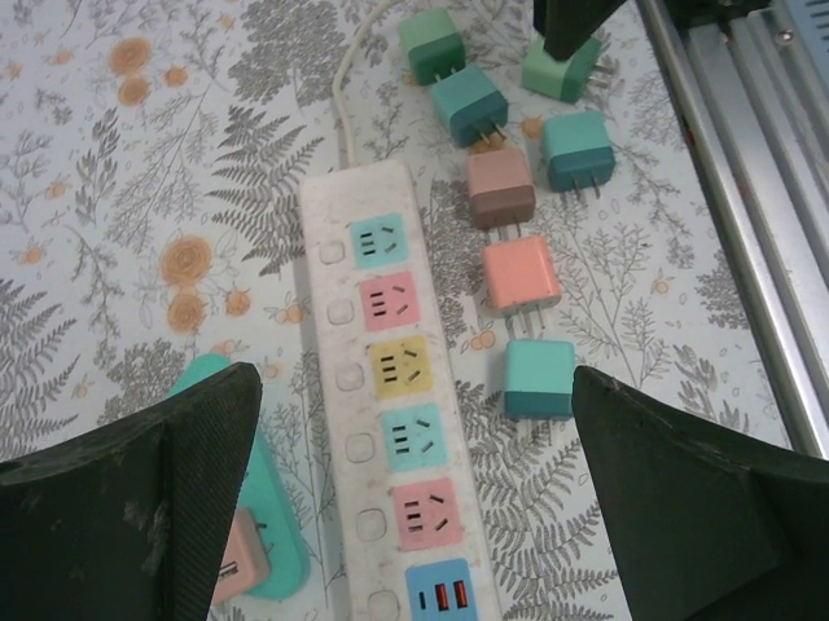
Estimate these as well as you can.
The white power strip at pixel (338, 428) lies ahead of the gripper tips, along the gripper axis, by 6 cm.
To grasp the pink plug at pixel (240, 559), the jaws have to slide left.
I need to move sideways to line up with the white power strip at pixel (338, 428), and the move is 4 cm left.
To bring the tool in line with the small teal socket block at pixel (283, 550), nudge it left.
